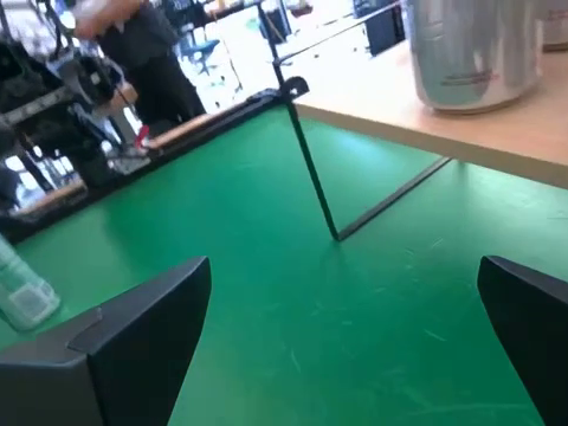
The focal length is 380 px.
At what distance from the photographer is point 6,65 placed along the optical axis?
1.552ft

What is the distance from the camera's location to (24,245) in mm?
657

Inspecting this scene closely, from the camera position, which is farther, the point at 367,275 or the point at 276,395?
the point at 367,275

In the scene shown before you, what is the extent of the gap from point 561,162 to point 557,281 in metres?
0.097

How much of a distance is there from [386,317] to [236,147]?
1.563ft

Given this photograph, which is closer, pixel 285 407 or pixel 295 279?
pixel 285 407

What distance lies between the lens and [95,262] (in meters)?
0.530

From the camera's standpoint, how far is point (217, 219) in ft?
1.685

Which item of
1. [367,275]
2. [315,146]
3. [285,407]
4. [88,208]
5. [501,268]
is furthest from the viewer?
[88,208]

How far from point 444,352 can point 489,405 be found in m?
0.044

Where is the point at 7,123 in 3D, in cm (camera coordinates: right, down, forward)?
(-31.9, -10.4, 47.4)

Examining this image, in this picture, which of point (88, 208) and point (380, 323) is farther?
point (88, 208)

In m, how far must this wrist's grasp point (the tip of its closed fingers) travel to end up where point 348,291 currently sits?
0.235

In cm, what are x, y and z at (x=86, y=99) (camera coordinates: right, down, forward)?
(-25.0, -14.4, 51.2)

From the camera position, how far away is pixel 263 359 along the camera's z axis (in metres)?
0.311

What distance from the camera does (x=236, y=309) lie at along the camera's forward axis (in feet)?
1.203

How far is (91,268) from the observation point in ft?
1.711

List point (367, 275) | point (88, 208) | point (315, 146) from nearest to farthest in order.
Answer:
point (367, 275) < point (315, 146) < point (88, 208)

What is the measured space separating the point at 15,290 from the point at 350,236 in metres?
0.350

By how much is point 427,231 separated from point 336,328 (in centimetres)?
13.1

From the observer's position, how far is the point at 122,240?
1.817 feet

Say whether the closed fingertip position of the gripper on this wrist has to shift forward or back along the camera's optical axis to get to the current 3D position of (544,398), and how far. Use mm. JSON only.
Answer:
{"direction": "back", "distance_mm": 30}

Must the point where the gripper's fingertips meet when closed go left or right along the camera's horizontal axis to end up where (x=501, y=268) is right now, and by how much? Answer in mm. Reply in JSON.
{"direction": "right", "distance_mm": 34}

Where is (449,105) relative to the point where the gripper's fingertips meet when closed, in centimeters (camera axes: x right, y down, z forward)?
(6.5, -7.4, 8.3)

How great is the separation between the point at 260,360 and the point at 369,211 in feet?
0.630

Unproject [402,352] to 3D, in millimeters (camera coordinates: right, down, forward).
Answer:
(86, 100, 271)

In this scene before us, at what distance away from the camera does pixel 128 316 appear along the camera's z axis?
0.072 meters
